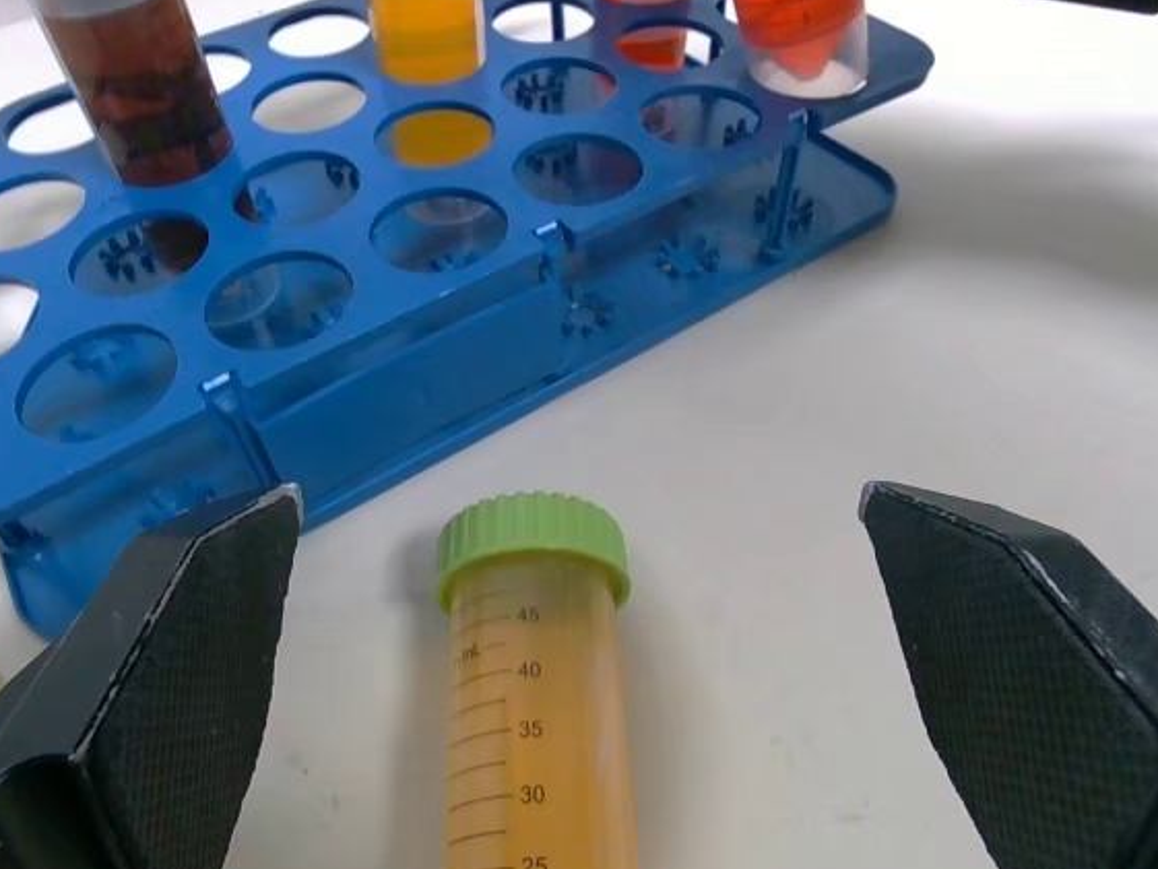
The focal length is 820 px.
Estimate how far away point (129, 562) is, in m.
0.072
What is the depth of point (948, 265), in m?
0.213
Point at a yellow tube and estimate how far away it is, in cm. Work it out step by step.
Position in the image: (537, 756)
Opposite edges: (448, 714), (623, 712)
Size in pixels = √((623 − 448)² + (714 − 712)²) = 175 px
Actual size ≈ 2.7 cm
Distance from the camera = focal length × actual size ÷ size in pixels = 820 × 2.7 ÷ 175 = 12.7 cm
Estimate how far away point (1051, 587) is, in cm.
6.8
